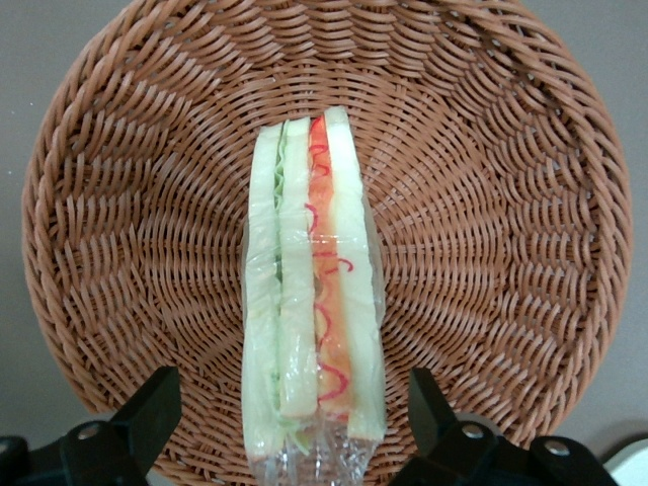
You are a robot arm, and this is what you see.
[request] Please report the distance between the lens and the point at (x=509, y=370). Answer in a sentence.
[reply] Relative to the camera, the point at (x=509, y=370) sits at a depth of 22.2 cm.
[request] The point at (x=546, y=327) or the point at (x=458, y=18), which one's closer? Answer in a sentence.
[reply] Comparing how far the point at (x=458, y=18) and the point at (x=546, y=327) are from the camera, the nearer is the point at (x=458, y=18).
[request] Between the point at (x=616, y=244) and the point at (x=421, y=292), which is at greater depth? Answer in a sentence.
[reply] Of the point at (x=616, y=244) and the point at (x=421, y=292), the one farther from the camera is the point at (x=421, y=292).
[request] Where along the depth axis is the point at (x=547, y=429), counting from the camera? Answer in a sentence.
[reply] Looking through the camera, the point at (x=547, y=429) is about 20.5 cm away.
